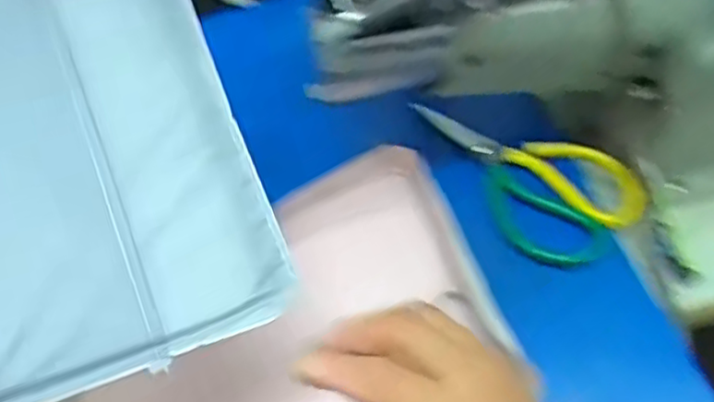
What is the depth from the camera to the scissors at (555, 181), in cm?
54.1
